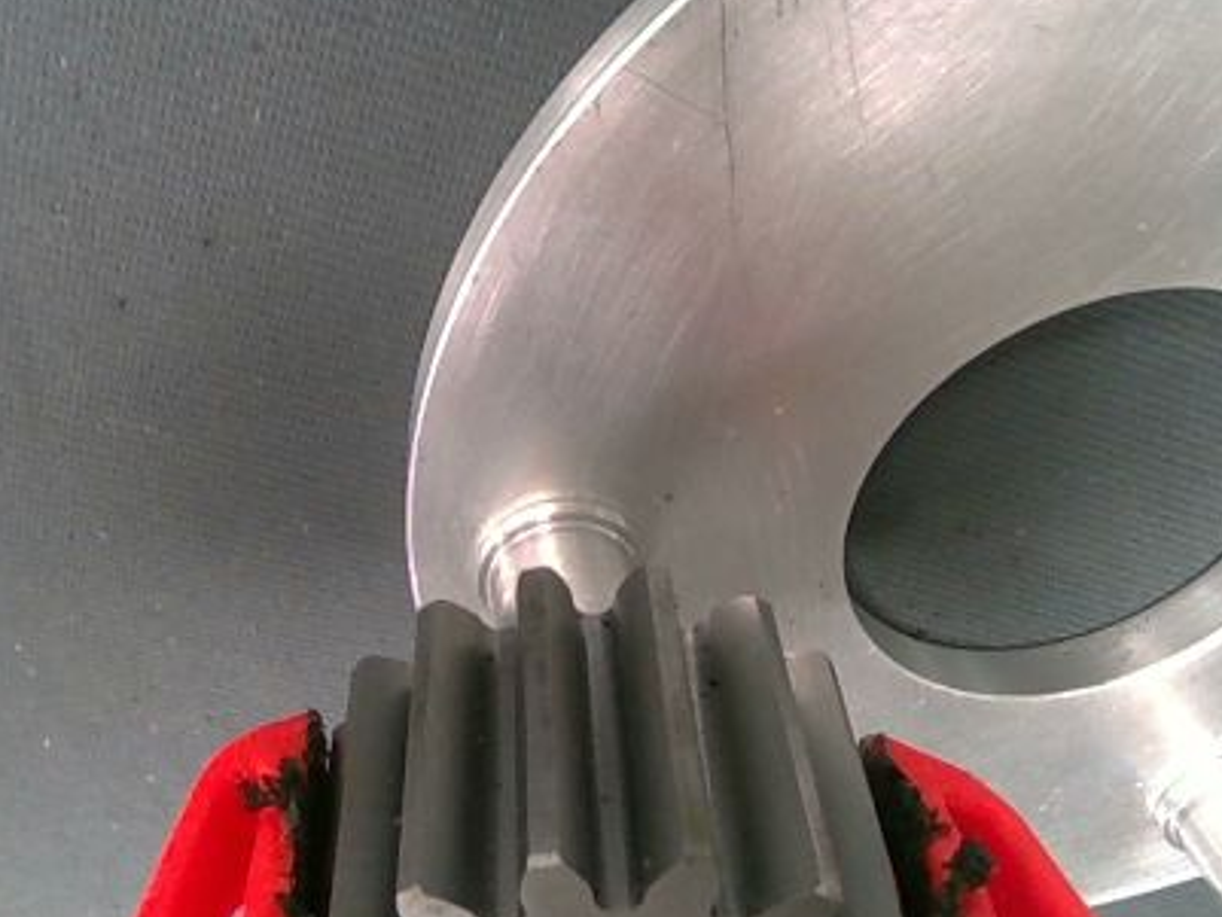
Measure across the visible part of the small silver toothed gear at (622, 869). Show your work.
True size ~ 3.7 cm
Endpoints: (337, 844), (895, 893)
Size in pixels = sqrt((895 - 337)**2 + (893 - 844)**2) = 560 px
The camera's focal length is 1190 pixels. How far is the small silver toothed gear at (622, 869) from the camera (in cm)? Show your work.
Depth = focal length * true size / size in pixels = 1190 * 3.7 / 560 = 7.9 cm
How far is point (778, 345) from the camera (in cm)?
10.0
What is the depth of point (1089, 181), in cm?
9.3
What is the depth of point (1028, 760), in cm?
13.1
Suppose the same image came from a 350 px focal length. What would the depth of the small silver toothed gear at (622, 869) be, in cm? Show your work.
Depth = focal length * true size / size in pixels = 350 * 3.7 / 560 = 2.3 cm
